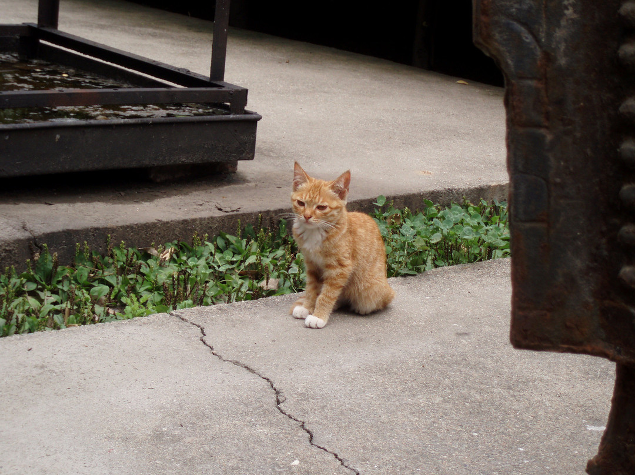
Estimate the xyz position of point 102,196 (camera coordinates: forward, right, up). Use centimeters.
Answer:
(438, -128, 25)

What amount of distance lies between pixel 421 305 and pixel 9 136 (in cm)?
232

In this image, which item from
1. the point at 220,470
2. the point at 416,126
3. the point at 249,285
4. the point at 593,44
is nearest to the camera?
the point at 593,44

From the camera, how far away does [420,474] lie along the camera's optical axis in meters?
2.35

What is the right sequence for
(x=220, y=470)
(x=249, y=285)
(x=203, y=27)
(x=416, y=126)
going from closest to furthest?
(x=220, y=470) < (x=249, y=285) < (x=416, y=126) < (x=203, y=27)

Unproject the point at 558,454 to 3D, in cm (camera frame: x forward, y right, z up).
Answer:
(251, 82, -74)

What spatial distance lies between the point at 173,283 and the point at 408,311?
1174mm

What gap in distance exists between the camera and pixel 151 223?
402 cm

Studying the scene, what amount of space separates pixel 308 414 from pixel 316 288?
105 centimetres

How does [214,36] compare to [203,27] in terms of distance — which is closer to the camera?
[214,36]

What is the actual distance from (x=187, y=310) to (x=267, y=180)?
1.73 meters

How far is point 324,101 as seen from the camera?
24.7 ft

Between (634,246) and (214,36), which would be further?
(214,36)

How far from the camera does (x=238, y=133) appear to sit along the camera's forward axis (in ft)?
15.4

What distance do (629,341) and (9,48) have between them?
685 centimetres

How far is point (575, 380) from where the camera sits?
3.03m

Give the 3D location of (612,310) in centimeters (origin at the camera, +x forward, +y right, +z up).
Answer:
(125, 50, -12)

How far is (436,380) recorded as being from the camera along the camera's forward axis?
297 cm

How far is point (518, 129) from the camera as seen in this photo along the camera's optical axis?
1.20 metres

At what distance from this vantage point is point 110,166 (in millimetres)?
4281

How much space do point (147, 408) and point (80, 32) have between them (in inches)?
325

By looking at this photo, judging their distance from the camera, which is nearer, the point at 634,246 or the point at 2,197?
the point at 634,246

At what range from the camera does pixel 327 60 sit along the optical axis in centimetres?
988
